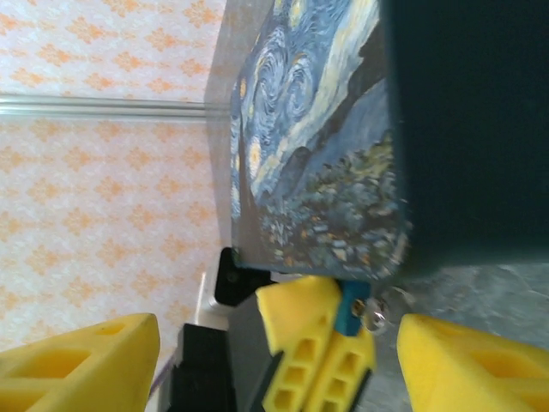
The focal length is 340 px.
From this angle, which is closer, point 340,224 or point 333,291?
point 340,224

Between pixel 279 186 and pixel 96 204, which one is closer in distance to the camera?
pixel 279 186

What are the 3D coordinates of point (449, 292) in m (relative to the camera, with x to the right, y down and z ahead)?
(0.086, 0.045, 0.167)

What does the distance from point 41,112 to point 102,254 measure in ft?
1.099

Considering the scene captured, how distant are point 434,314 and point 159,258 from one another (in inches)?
25.45

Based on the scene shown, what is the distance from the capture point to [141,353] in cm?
8.5

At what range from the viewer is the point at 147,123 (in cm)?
80.2

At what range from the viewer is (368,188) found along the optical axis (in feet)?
0.296

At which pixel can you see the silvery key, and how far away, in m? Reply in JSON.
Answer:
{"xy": [376, 318], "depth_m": 0.132}

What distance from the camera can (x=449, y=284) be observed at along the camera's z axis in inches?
6.58

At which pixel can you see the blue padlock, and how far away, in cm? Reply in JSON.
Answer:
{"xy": [352, 305], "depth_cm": 14.1}

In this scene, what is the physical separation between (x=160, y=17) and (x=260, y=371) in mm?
611

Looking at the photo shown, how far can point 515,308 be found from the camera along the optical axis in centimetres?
13.7

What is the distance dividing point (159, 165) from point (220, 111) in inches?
9.70

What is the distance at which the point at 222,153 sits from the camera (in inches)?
24.88

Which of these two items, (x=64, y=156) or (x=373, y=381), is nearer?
(x=373, y=381)

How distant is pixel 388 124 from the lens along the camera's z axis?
0.082 m

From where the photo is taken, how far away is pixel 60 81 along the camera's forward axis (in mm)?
681

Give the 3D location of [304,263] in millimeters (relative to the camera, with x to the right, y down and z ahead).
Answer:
(10, 23, 129)
